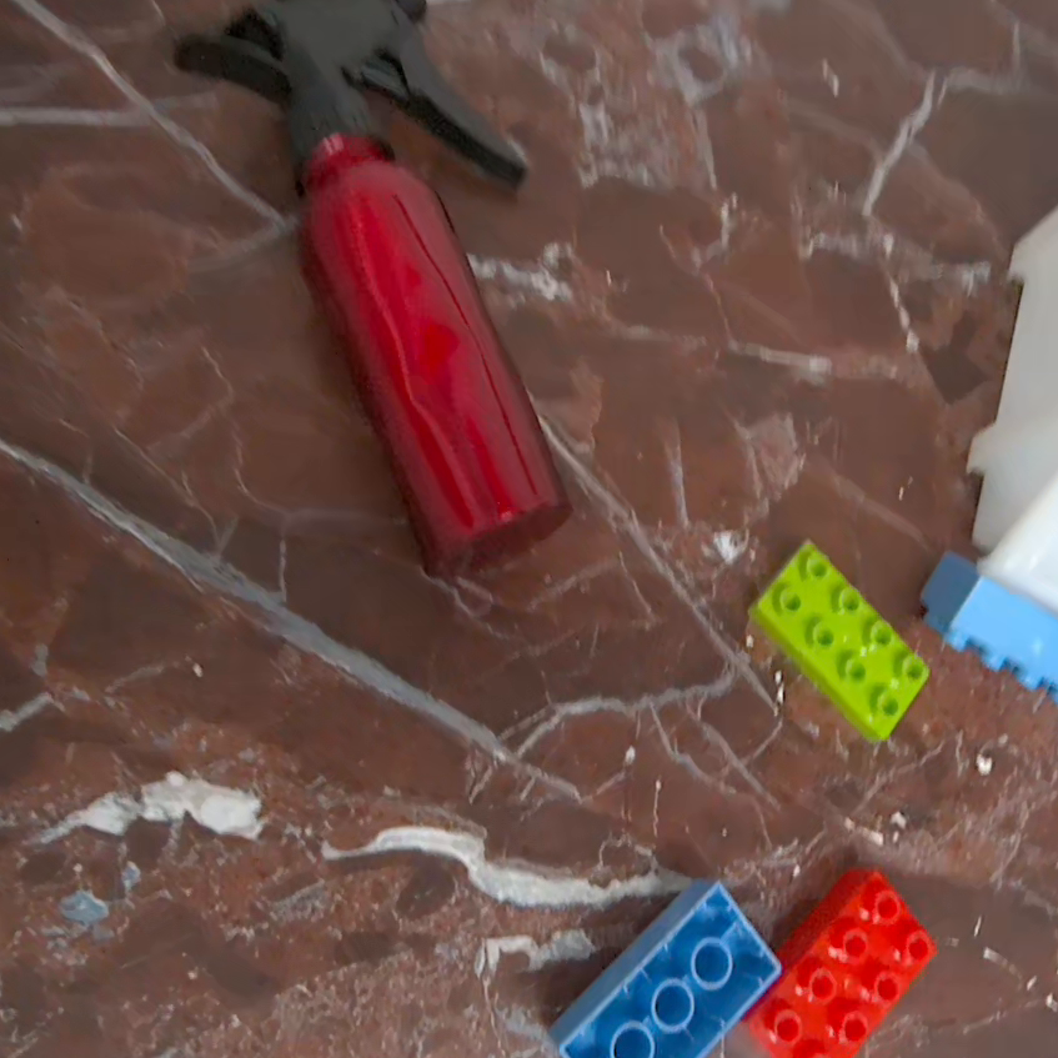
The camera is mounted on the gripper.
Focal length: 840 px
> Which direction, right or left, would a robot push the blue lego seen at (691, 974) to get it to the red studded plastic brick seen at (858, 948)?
right
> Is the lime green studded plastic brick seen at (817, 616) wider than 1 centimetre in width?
Yep.
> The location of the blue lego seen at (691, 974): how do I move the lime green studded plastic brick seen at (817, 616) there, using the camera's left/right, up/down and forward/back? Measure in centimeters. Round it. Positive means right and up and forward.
[-5, -10, -5]
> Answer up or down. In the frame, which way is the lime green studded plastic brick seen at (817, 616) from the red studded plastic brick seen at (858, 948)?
up
